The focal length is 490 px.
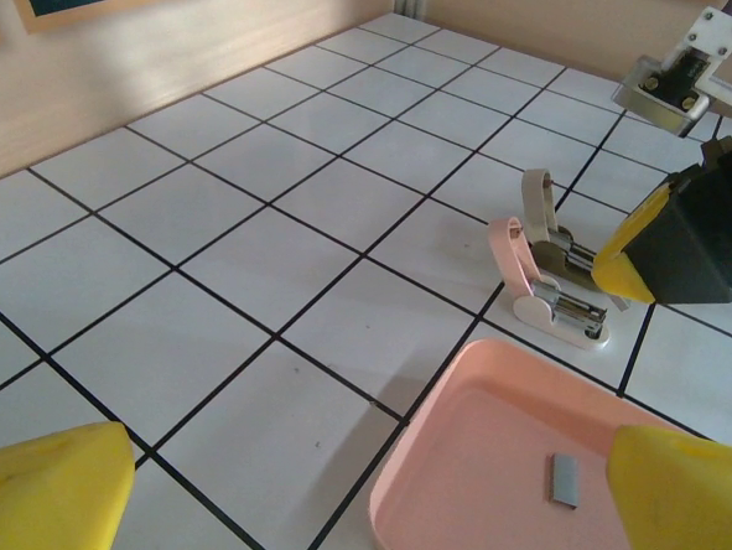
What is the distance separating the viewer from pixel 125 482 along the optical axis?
0.09m

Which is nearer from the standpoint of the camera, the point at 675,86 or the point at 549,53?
the point at 675,86

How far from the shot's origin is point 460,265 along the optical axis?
38.4 centimetres

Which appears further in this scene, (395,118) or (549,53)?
(549,53)

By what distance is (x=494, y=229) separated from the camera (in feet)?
1.05

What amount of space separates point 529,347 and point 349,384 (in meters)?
0.13

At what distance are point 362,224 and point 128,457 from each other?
1.076ft

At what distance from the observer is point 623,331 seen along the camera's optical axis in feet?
1.14

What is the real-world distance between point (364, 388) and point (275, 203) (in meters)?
0.19

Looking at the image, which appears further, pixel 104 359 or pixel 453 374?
pixel 104 359

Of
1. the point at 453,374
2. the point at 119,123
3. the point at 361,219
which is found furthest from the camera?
the point at 119,123

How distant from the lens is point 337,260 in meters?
0.38

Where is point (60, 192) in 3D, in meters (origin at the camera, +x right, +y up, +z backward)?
(-0.261, 0.070, -0.413)

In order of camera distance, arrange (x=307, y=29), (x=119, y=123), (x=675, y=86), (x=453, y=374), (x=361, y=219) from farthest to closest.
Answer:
(x=307, y=29) → (x=119, y=123) → (x=361, y=219) → (x=453, y=374) → (x=675, y=86)

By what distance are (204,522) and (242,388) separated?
76 millimetres

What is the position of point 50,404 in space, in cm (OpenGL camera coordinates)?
(-18.2, -7.4, -27.9)

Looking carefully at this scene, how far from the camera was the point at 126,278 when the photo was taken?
1.149 feet

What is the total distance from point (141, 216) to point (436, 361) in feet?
0.86

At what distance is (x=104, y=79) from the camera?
459 mm

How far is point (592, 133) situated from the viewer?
55.1 centimetres

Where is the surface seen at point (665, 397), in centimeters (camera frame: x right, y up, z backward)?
(19.2, -7.8, -31.2)

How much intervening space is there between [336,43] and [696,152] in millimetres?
470

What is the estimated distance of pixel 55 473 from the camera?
0.238ft
